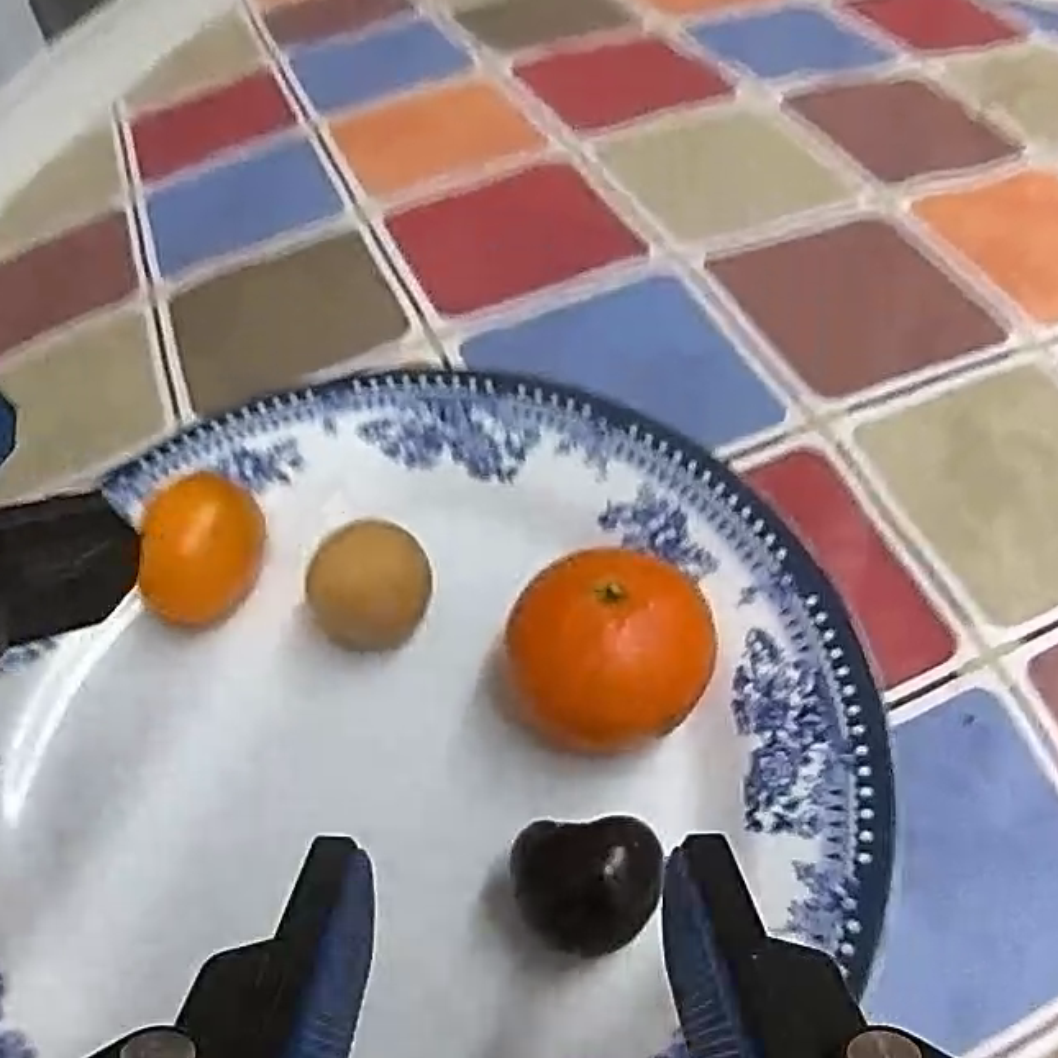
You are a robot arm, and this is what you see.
In this photo, the way the fruit @ (606, 643) must go, left or right, to reach the plate @ (114, 799) is left.
Taking the tangerine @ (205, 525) as reference, the fruit @ (606, 643) appears on the right side in the photo.
Sliding the plate @ (114, 799) over to the tangerine would move it in the image in this vertical direction: up.
